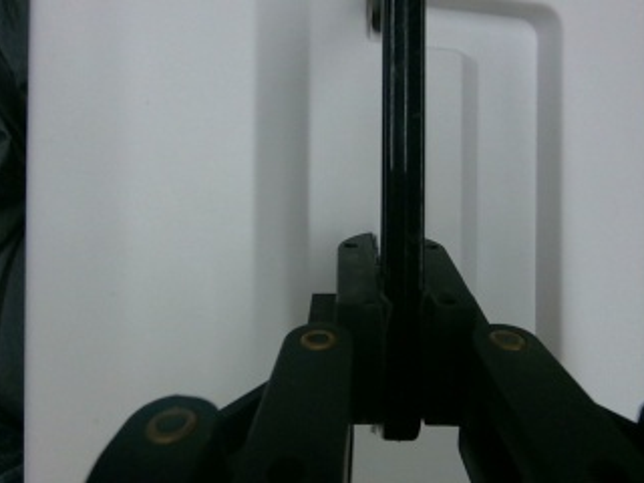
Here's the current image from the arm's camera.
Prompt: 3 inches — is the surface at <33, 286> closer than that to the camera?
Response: no

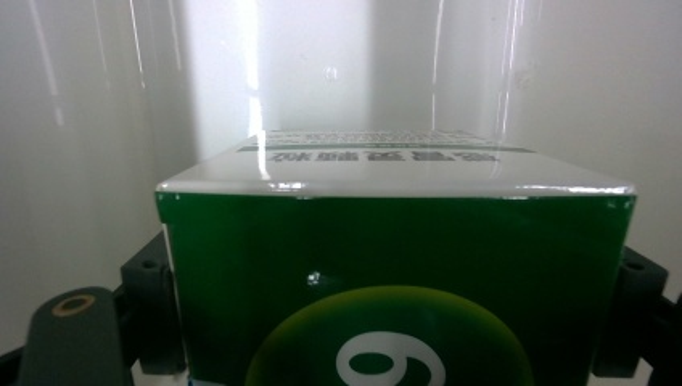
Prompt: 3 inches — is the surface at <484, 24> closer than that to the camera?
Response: no

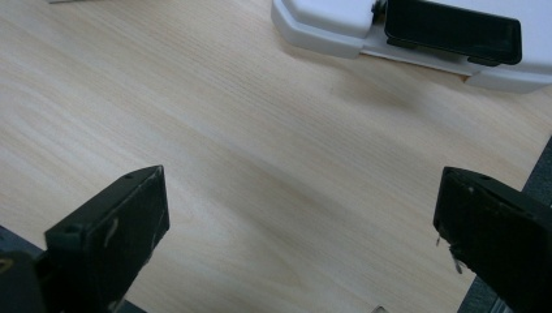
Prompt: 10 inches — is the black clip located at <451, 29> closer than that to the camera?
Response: yes

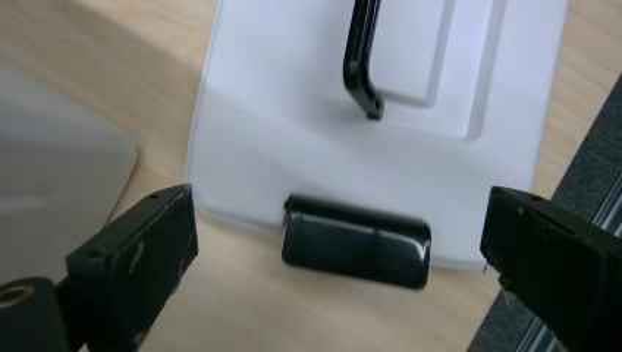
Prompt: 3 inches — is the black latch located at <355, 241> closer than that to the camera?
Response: no

